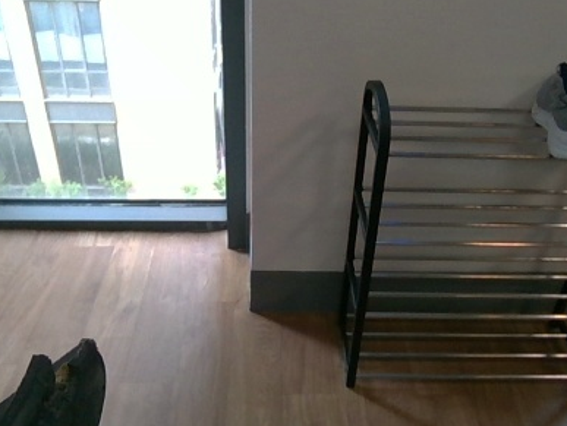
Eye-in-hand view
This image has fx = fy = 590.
What's the depth to pixel (292, 368)? No need to be exact. Don't use digits.
=> one hundred seven centimetres
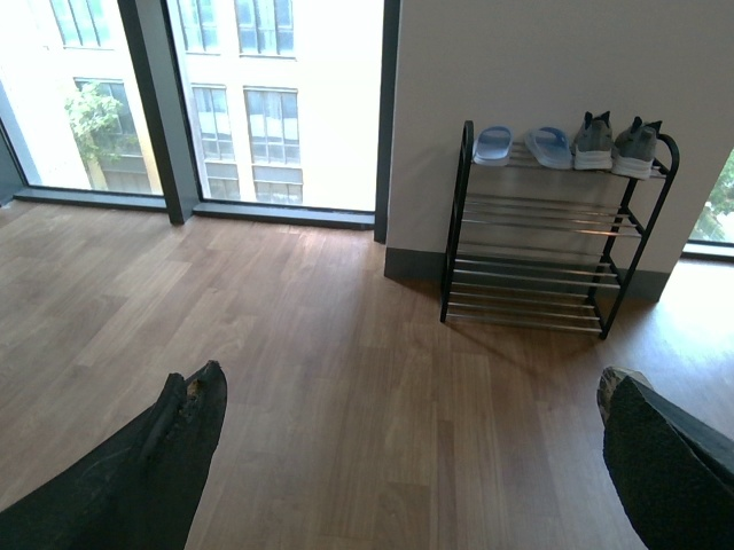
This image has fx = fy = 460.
What's the depth to pixel (211, 311)? No need to be exact. Don't use digits.
=> one hundred thirty-three centimetres
